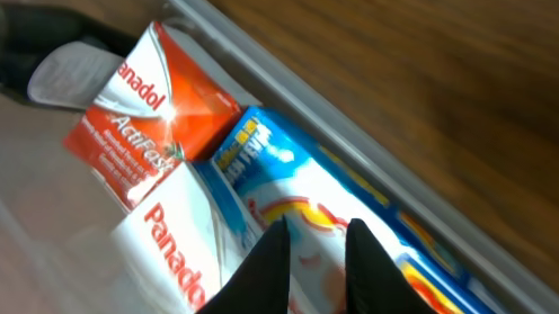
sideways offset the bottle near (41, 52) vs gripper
I'd say 12.6 centimeters left.
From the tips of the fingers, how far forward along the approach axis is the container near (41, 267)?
9.6 centimeters or so.
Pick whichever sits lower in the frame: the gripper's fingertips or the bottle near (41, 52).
The gripper's fingertips are lower in the frame.
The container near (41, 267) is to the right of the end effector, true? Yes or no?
no
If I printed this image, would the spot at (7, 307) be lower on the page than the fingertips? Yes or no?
Yes.
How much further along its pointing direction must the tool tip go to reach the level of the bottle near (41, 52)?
The bottle near (41, 52): 8.9 centimeters.
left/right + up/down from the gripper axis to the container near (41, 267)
Go 17.6 centimeters left and 11.4 centimeters down.
